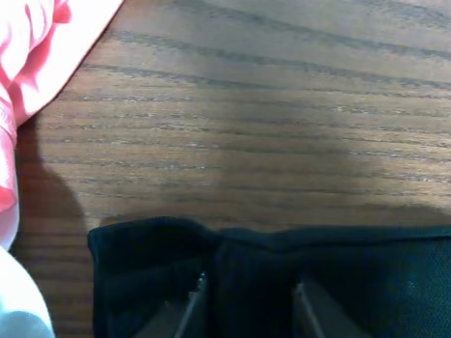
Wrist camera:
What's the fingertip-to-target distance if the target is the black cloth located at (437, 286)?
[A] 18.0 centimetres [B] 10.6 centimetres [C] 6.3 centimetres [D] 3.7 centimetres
[C] 6.3 centimetres
